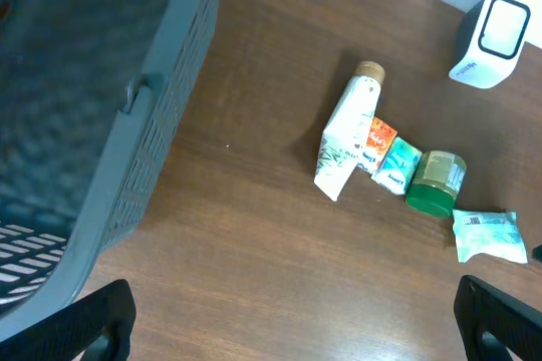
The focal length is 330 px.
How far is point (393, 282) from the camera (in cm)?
49.8
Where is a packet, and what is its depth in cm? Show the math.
Position in the image: (487, 231)
Opposite edges: (455, 236), (520, 237)
Span in pixels = sqrt((520 - 455)^2 + (237 - 236)^2) = 65 px
Real span: about 10.2 cm
Depth = focal length * real span / span in pixels = 330 * 10.2 / 65 = 51.8 cm
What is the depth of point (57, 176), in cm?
39.4
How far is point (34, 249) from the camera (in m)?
0.320
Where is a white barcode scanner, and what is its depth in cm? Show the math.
Position in the image: (491, 34)
Opposite edges: (456, 35), (521, 49)
Span in pixels = sqrt((521 - 456)^2 + (49 - 35)^2) = 66 px
Real span: about 10.4 cm
Depth = focal length * real span / span in pixels = 330 * 10.4 / 66 = 52.0 cm
